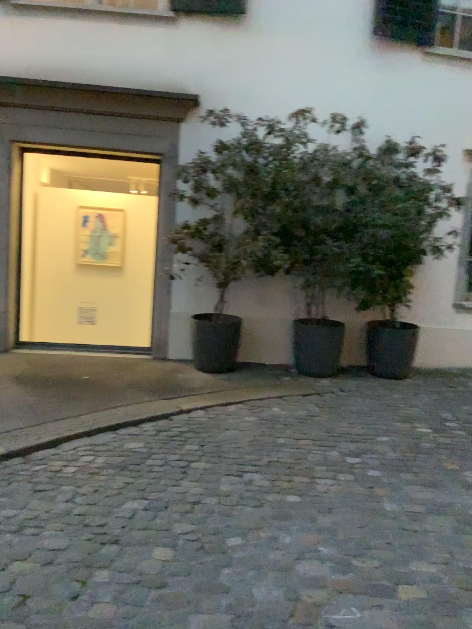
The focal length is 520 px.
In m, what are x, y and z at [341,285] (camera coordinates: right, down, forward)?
(1.01, -0.21, 4.95)

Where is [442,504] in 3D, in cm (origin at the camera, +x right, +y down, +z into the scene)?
(107, 101, 268)

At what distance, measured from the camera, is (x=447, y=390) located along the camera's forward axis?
4.84 metres

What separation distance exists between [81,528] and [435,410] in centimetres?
300

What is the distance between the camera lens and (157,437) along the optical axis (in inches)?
137

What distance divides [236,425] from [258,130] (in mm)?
2491

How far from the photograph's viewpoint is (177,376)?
493 cm

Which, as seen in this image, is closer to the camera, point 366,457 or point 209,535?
point 209,535

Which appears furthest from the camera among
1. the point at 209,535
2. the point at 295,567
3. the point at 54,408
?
the point at 54,408

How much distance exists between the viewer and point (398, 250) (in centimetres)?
479

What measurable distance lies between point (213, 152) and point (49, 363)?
251 cm

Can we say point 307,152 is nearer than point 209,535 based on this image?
No

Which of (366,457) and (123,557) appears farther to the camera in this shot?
(366,457)

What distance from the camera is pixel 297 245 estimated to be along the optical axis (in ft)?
15.7

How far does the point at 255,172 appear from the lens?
4.68 m

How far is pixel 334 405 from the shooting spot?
432 cm

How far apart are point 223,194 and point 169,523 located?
314 cm

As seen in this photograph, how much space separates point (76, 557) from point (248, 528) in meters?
0.76

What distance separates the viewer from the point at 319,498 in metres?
2.69

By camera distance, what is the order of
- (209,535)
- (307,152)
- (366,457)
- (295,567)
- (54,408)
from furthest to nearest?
(307,152) → (54,408) → (366,457) → (209,535) → (295,567)

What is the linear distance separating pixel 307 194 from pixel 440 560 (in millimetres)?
3372

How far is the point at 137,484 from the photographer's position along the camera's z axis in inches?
110

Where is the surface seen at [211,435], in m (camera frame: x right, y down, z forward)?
(-0.16, 0.87, 3.57)
